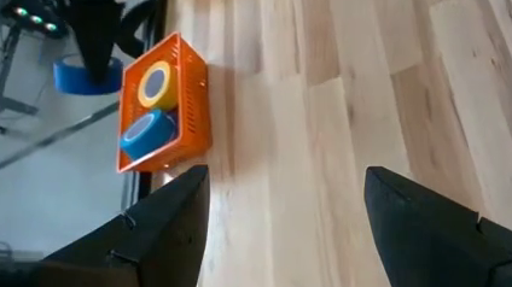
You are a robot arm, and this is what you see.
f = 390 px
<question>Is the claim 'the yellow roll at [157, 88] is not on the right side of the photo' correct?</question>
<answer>yes</answer>
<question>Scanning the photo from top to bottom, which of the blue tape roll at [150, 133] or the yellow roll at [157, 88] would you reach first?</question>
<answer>the yellow roll</answer>
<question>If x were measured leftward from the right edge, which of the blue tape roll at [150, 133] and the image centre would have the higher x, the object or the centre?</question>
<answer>the object</answer>
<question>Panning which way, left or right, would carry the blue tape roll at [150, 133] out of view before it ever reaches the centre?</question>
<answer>right</answer>
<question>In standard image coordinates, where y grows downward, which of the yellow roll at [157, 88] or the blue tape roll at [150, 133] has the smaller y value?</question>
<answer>the yellow roll</answer>
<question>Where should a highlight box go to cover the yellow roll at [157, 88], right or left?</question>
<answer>left</answer>
